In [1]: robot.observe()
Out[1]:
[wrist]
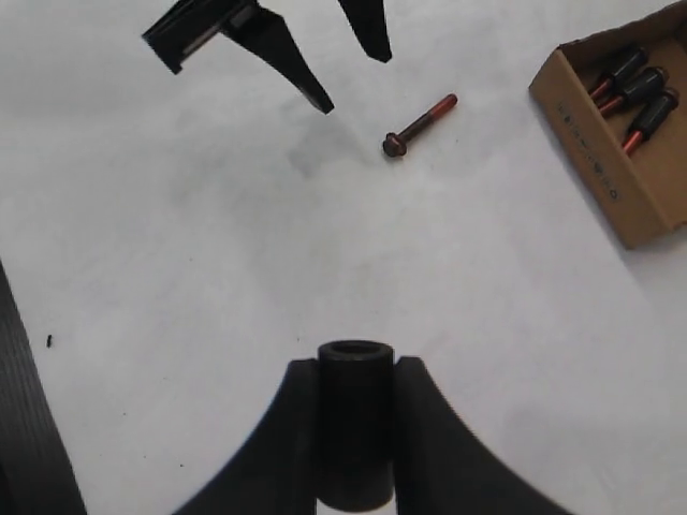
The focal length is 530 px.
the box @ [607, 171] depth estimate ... 35.1 cm.
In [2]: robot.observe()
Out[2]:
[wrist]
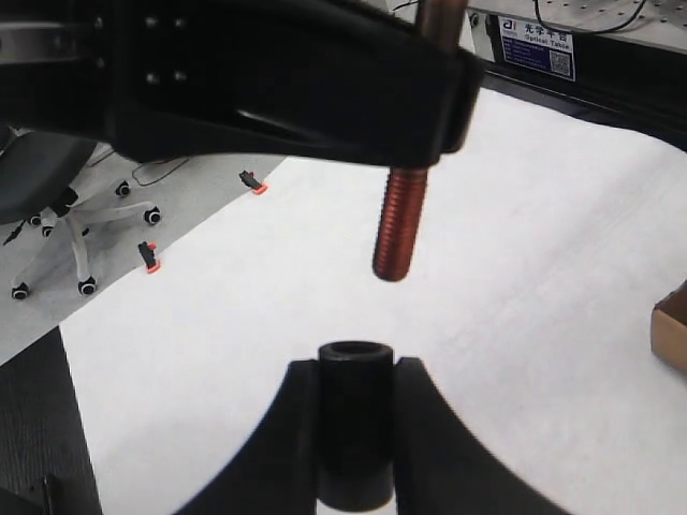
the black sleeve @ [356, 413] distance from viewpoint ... 10.4 cm.
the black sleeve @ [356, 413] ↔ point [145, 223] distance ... 226.8 cm.
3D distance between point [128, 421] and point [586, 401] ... 40.3 cm.
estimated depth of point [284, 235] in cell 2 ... 60.6 cm.
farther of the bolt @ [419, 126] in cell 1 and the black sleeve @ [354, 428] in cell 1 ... The bolt.
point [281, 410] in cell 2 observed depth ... 9.4 cm.
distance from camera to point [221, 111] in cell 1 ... 39.0 cm.
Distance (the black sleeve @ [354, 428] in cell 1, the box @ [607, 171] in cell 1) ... 30.9 cm.
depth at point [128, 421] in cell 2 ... 50.6 cm.
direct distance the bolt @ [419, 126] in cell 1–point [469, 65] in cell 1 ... 6.7 cm.
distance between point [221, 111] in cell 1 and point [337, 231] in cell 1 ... 12.5 cm.
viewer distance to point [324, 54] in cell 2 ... 10.1 cm.
